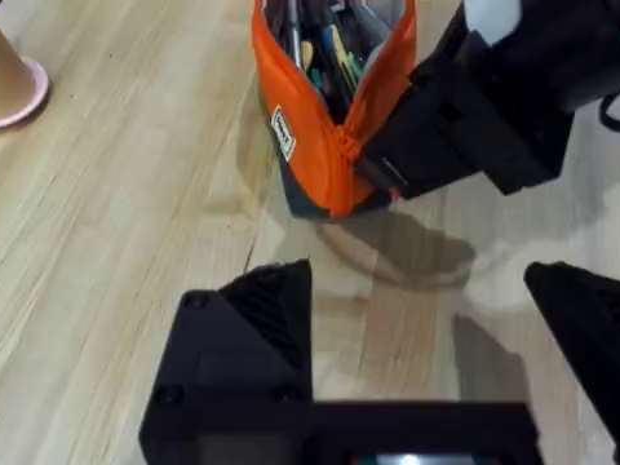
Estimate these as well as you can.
1. If you measured straight from the spot at pixel 187,364 to the spot at pixel 309,221 with a ruler, what would you get? I need it in millimetres.
224 millimetres.
2. How far apart are the spot at pixel 516,324 and the spot at pixel 368,415 in real space, point to point? I need it in millimetres.
244 millimetres.
3. What depth does the camera see the spot at pixel 368,415 at? I need it in millimetres.
105 millimetres.
4. From the camera, how far is the spot at pixel 187,364? I need it in millimetres.
136 millimetres.
5. Not the pixel distance, the real one: how far is the spot at pixel 302,142 from the spot at pixel 406,239? I need it in millimetres.
104 millimetres.
